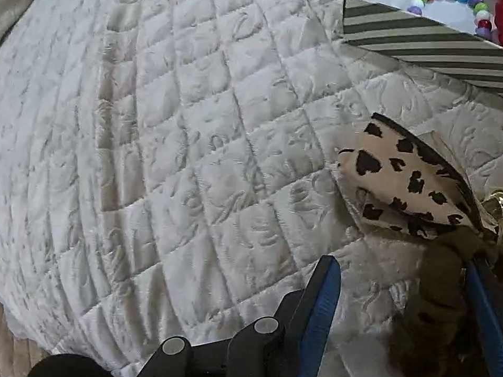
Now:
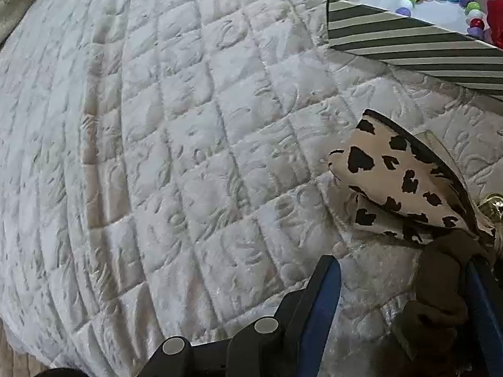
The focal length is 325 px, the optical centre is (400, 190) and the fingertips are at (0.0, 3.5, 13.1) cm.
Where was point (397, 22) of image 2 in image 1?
[409, 20]
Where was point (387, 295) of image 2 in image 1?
[394, 278]
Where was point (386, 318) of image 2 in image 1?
[394, 300]
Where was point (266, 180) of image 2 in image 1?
[282, 166]
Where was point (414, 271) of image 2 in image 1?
[419, 263]
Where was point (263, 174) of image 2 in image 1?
[279, 160]
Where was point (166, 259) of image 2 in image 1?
[181, 240]
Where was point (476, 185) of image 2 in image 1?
[480, 177]
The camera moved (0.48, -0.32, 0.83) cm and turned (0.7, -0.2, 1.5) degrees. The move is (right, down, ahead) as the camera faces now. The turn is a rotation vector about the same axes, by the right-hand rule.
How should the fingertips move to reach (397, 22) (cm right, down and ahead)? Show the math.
Match in image 1: (409, 20)
Lens distortion: too large to triangulate
Depth ≈ 13.6 cm
Right of the camera ≈ -0.2 cm
Down from the camera ≈ -7.8 cm
From the fingertips = (right, down, depth) − fingertips = (-0.2, -7.8, 13.6) − (0.0, 3.5, 13.1) = (-0.2, -11.3, 0.5) cm
Between the fingers? no
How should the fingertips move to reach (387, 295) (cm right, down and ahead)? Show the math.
Match in image 1: (394, 278)
Lens distortion: too large to triangulate
Depth ≈ 12.4 cm
Right of the camera ≈ -0.5 cm
Down from the camera ≈ 4.2 cm
From the fingertips = (right, down, depth) − fingertips = (-0.5, 4.2, 12.4) − (0.0, 3.5, 13.1) = (-0.5, 0.7, -0.7) cm
Between the fingers? yes
